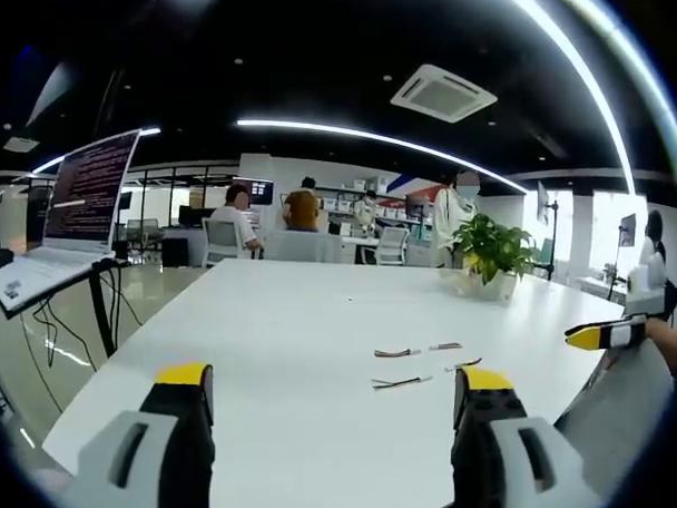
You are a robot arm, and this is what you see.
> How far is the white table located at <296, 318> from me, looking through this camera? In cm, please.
53.0 cm.
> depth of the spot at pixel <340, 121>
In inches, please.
141.8 in.
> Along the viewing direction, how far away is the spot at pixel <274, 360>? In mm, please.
346 mm.
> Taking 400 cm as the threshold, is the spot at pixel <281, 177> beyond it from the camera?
Yes.
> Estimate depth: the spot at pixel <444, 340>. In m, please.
0.452 m.
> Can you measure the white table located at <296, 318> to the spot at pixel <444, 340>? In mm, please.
341 mm.
